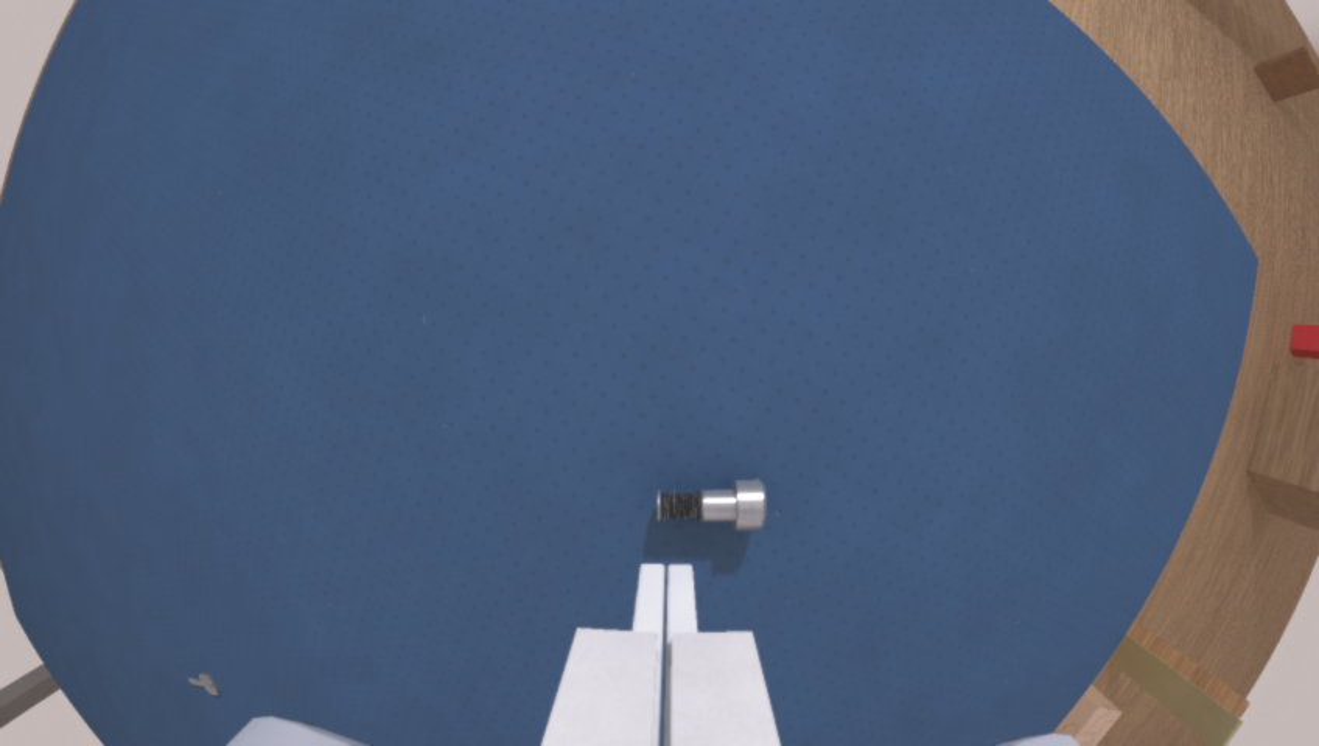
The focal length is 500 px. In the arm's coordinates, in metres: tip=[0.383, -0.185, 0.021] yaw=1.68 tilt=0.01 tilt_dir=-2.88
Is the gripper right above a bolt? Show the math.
Bolt: at (719, 505)
Where the gripper would land: (667, 522)
Error right in the image ~ 0.019 m
Error up in the image ~ 0.013 m
Image right, in the arm's axes = (cos(yaw), sin(yaw)) = (cos(1.68), sin(1.68)) = (-0.109, 0.994)
Image up, in the arm's axes = (-sin(yaw), cos(yaw)) = (-0.994, -0.109)
Move = error right * image right + error up * image up = 0.019 * (-0.109, 0.994) + 0.013 * (-0.994, -0.109) = (-0.015, 0.017) m
Target = tip + move = (0.383, -0.185) + (-0.015, 0.017) = (0.368, -0.168) m
Length of the move = sqrt((-0.015)**2 + 0.017**2) = 0.023 m
Lined up (within 0.02 m)? 0.023 >= 0.02, so no
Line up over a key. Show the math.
Key: at (206, 683)
Where the gripper would land: (667, 522)
Error right in the image ~ -0.332 m
Error up in the image ~ -0.176 m
Image right, in the arm's axes = (cos(yaw), sin(yaw)) = (cos(1.68), sin(1.68)) = (-0.109, 0.994)
Image up, in the arm's axes = (-sin(yaw), cos(yaw)) = (-0.994, -0.109)
Move = error right * image right + error up * image up = -0.332 * (-0.109, 0.994) + (-0.176) * (-0.994, -0.109) = (0.211, -0.311) m
Target = tip + move = (0.383, -0.185) + (0.211, -0.311) = (0.594, -0.496) m
Length of the move = sqrt(0.211**2 + (-0.311)**2) = 0.376 m
Lined up before moving (within 0.02 m)? 0.376 >= 0.02, so no
